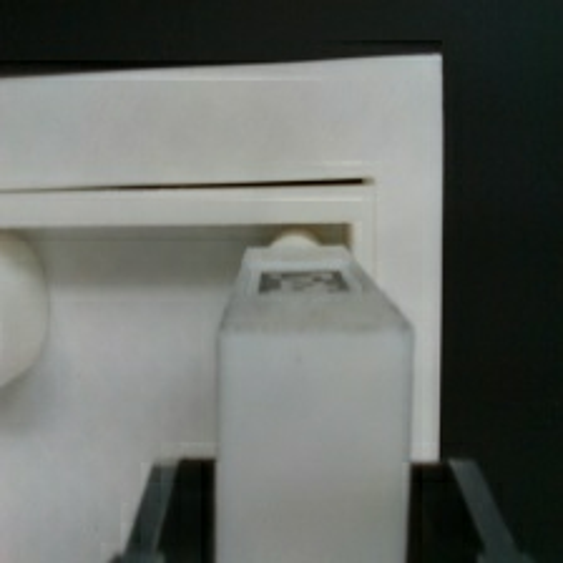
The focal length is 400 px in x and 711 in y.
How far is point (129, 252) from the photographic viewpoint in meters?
0.155

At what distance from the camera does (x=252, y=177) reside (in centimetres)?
12.6

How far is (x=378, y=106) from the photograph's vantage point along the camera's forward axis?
0.122 metres

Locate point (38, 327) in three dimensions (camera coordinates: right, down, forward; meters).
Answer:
(-0.093, 0.011, 0.150)

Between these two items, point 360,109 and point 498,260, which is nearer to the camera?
point 360,109

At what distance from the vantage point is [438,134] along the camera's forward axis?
12.2 cm

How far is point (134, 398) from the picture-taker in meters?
0.159

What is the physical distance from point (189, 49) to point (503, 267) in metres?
0.128

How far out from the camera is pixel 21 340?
14.2 centimetres

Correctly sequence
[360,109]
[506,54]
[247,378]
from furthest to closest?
[506,54] > [360,109] > [247,378]

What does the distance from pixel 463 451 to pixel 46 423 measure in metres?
0.167

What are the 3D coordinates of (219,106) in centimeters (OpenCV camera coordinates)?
(-2.1, -3.0, 12.4)

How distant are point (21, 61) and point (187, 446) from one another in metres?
0.106

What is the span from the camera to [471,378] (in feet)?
0.508

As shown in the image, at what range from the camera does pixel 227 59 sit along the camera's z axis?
5.90 inches

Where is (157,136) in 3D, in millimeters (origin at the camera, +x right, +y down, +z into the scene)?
(-41, -25, 126)

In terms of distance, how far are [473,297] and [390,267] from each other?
0.048 metres

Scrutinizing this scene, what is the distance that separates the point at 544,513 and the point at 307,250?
11.6 cm

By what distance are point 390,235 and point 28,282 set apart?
129 millimetres

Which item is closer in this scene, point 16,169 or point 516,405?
point 16,169

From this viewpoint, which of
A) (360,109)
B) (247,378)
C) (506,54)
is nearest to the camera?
(247,378)

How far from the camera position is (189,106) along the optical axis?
12.5cm

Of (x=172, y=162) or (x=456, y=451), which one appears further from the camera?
(x=456, y=451)
